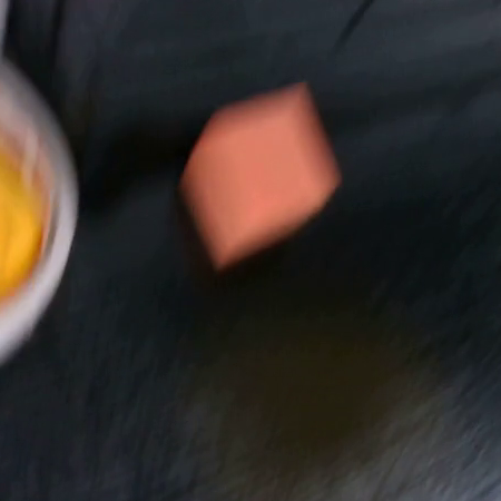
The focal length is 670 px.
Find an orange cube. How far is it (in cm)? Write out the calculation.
Location: (261, 173)
Endpoints: (229, 106), (283, 239)
Size in pixels = sqrt((283 - 229)^2 + (239 - 106)^2) = 144 px
True size: about 6.3 cm
Distance = focal length * true size / size in pixels = 670 * 6.3 / 144 = 29.3 cm
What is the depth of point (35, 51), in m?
0.267
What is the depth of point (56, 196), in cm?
25.9
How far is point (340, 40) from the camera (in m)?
0.331
